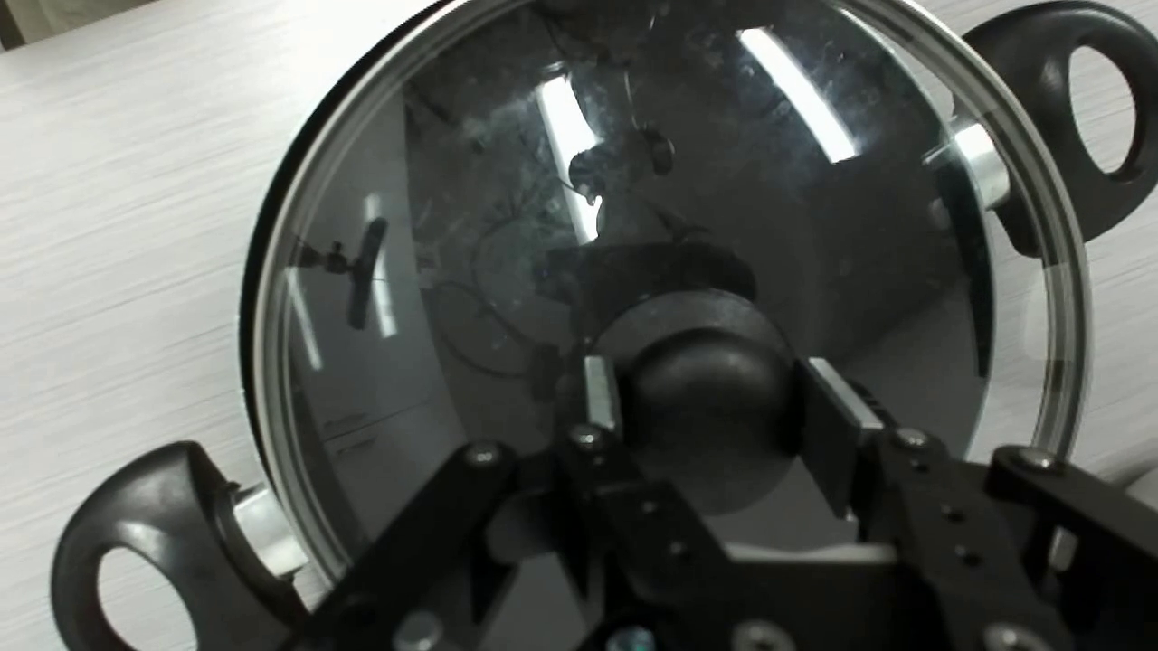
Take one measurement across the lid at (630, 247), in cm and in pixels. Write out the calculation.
Actual size ≈ 25.1 cm
Edges: (251, 314), (1055, 173)
Size in pixels = √((1055 - 251)² + (314 - 173)²) = 816 px
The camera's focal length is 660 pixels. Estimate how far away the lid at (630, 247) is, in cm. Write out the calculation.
Distance from the camera = focal length · actual size / size in pixels = 660 · 25.1 / 816 = 20.3 cm
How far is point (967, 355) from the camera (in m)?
0.21
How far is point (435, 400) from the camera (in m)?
0.21
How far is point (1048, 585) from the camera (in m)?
0.12
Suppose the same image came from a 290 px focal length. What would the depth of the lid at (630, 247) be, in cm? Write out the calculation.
Distance from the camera = focal length · actual size / size in pixels = 290 · 25.1 / 816 = 8.9 cm
